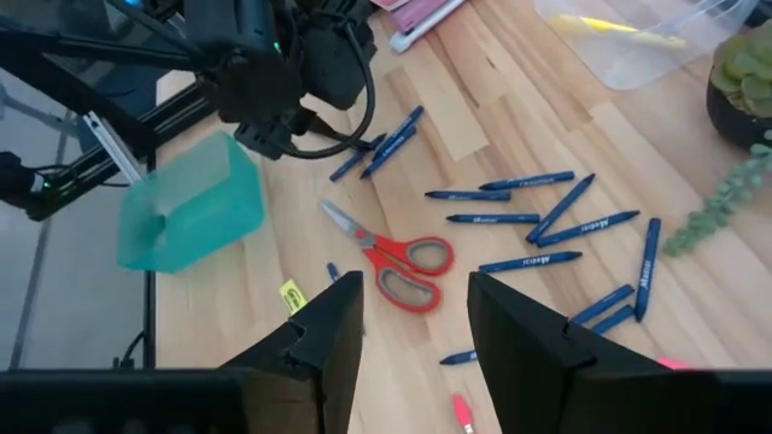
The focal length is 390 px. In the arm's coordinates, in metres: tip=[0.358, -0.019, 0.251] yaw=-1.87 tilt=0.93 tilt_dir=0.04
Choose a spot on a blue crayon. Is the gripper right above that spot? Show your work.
Blue crayon: at (515, 182)
Where the gripper would land: (521, 380)
Error right in the picture ≈ 0.024 m
Error up in the picture ≈ 0.178 m
Picture right, in the arm's axes = (cos(yaw), sin(yaw)) = (cos(-1.87), sin(-1.87)) = (-0.295, -0.956)
Picture up, in the arm's axes = (-sin(yaw), cos(yaw)) = (0.956, -0.295)
Move = error right × picture right + error up × picture up = 0.024 × (-0.295, -0.956) + 0.178 × (0.956, -0.295) = (0.163, -0.075) m
Target = tip + move = (0.358, -0.019) + (0.163, -0.075) = (0.521, -0.094) m
Distance to move = √(0.163² + (-0.075)²) = 0.179 m
Lined up (within 0.02 m)? 0.179 ≥ 0.02, so no
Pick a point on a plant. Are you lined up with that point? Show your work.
Plant: at (743, 181)
Where the gripper would land: (521, 380)
Error right in the picture ≈ 0.185 m
Error up in the picture ≈ 0.130 m
Picture right, in the arm's axes = (cos(yaw), sin(yaw)) = (cos(-1.87), sin(-1.87)) = (-0.295, -0.956)
Picture up, in the arm's axes = (-sin(yaw), cos(yaw)) = (0.956, -0.295)
Move = error right × picture right + error up × picture up = 0.185 × (-0.295, -0.956) + 0.130 × (0.956, -0.295) = (0.070, -0.215) m
Target = tip + move = (0.358, -0.019) + (0.070, -0.215) = (0.428, -0.234) m
Distance to move = √(0.070² + (-0.215)²) = 0.226 m
Lined up (within 0.02 m)? 0.226 ≥ 0.02, so no
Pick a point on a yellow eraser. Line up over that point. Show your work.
Yellow eraser: at (293, 297)
Where the gripper would land: (521, 380)
Error right in the picture ≈ -0.222 m
Error up in the picture ≈ 0.092 m
Picture right, in the arm's axes = (cos(yaw), sin(yaw)) = (cos(-1.87), sin(-1.87)) = (-0.295, -0.956)
Picture up, in the arm's axes = (-sin(yaw), cos(yaw)) = (0.956, -0.295)
Move = error right × picture right + error up × picture up = -0.222 × (-0.295, -0.956) + 0.092 × (0.956, -0.295) = (0.153, 0.185) m
Target = tip + move = (0.358, -0.019) + (0.153, 0.185) = (0.511, 0.166) m
Distance to move = √(0.153² + 0.185²) = 0.240 m
Already lined up (within 0.02 m)? 0.240 ≥ 0.02, so no
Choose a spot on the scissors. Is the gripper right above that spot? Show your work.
Scissors: at (425, 253)
Where the gripper would land: (521, 380)
Error right in the picture ≈ -0.073 m
Error up in the picture ≈ 0.121 m
Picture right, in the arm's axes = (cos(yaw), sin(yaw)) = (cos(-1.87), sin(-1.87)) = (-0.295, -0.956)
Picture up, in the arm's axes = (-sin(yaw), cos(yaw)) = (0.956, -0.295)
Move = error right × picture right + error up × picture up = -0.073 × (-0.295, -0.956) + 0.121 × (0.956, -0.295) = (0.137, 0.034) m
Target = tip + move = (0.358, -0.019) + (0.137, 0.034) = (0.495, 0.015) m
Distance to move = √(0.137² + 0.034²) = 0.141 m
Lined up (within 0.02 m)? 0.141 ≥ 0.02, so no
